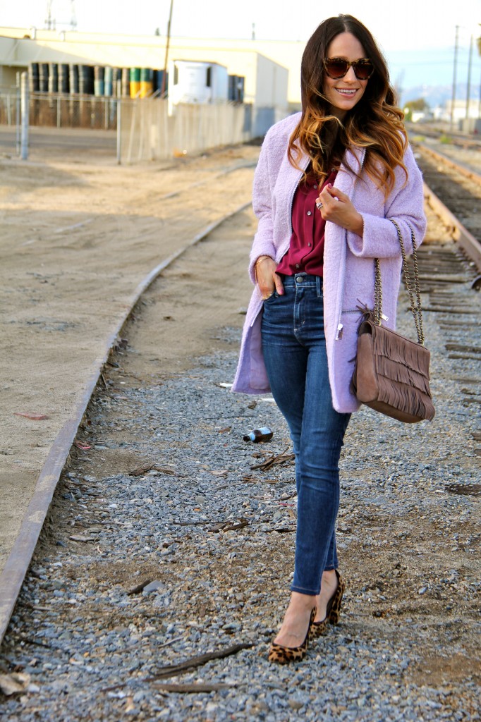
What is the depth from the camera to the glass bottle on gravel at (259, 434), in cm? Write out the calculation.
Edges: (243, 437), (273, 433)
Actual size across the view ≈ 18.8 cm
Size in the image = sqrt((273 - 243)^2 + (437 - 433)^2) = 30 px
Focal length ≈ 930 px
Depth = focal length * actual size / size in the image = 930 * 18.8 / 30 = 582.8 cm
